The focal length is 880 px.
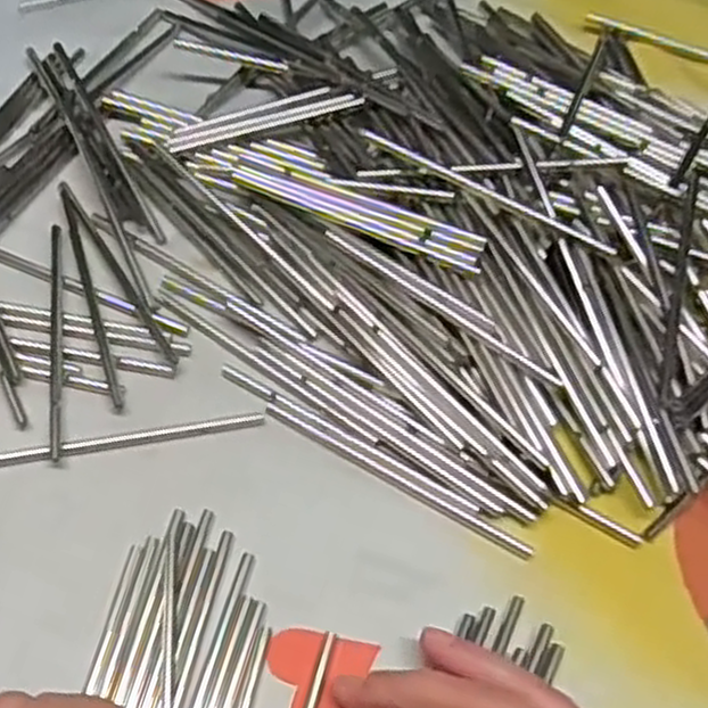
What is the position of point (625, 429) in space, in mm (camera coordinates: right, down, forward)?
(108, 32, 375)

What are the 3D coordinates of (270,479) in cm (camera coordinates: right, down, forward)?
(-3.4, 5.1, 35.4)

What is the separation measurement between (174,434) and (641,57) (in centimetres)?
32.3

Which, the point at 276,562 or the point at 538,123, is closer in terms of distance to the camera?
the point at 276,562

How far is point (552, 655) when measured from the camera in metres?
0.327

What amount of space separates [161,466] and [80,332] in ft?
0.243

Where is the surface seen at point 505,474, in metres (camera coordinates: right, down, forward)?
(0.059, 0.049, 0.360)

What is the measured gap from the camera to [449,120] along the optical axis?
1.475 feet

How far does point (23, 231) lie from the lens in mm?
401

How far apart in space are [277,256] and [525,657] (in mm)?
204

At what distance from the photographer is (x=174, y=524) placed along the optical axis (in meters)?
0.336

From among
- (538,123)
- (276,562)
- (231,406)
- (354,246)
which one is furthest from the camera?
(538,123)

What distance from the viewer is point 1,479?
336 millimetres

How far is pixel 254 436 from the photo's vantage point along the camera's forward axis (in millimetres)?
364

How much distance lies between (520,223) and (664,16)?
0.179 meters

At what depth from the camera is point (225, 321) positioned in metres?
0.388

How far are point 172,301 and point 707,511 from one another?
239mm

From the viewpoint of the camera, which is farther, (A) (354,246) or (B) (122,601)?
(A) (354,246)

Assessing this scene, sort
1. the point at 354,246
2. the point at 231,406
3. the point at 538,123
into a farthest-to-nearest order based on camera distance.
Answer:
the point at 538,123 → the point at 354,246 → the point at 231,406

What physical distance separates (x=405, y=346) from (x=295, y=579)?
11.4cm

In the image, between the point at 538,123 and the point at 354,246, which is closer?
the point at 354,246

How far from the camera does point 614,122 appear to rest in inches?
18.45

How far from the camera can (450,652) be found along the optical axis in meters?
0.310
